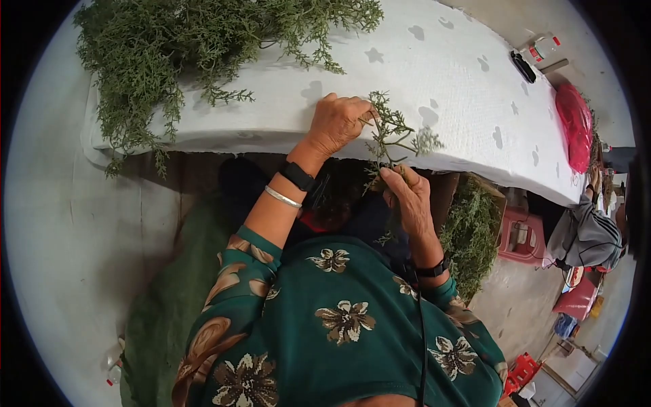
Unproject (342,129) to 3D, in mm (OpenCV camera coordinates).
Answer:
(27, -116, 291)

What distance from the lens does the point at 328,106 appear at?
286mm

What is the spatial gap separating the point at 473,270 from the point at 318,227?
2.112 ft

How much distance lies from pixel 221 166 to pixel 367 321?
656 millimetres

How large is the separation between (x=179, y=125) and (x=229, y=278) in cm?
31.9

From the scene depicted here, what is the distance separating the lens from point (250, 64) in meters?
0.318

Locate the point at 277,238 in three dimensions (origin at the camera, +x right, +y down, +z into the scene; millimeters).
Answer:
(-73, 49, 320)

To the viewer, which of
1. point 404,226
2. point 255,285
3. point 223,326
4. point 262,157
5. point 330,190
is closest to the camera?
point 223,326

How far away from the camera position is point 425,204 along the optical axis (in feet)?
0.898

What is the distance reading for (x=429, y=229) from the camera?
28.4cm

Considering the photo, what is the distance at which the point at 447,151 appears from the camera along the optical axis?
0.352 meters

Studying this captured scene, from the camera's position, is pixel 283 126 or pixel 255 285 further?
pixel 283 126

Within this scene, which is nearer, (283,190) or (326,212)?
(283,190)

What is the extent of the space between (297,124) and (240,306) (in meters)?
0.297

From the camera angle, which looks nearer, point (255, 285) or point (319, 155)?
point (255, 285)

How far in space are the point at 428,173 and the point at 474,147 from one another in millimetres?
287

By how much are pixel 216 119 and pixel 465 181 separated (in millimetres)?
715

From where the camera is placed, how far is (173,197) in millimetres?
1009

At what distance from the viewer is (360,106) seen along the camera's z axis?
0.289 meters

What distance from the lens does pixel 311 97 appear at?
1.104ft

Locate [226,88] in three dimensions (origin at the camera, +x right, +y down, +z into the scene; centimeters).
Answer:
(-18.9, -23.1, 32.2)

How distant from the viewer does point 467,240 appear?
562mm

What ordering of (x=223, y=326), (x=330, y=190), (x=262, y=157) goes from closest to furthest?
(x=223, y=326)
(x=262, y=157)
(x=330, y=190)
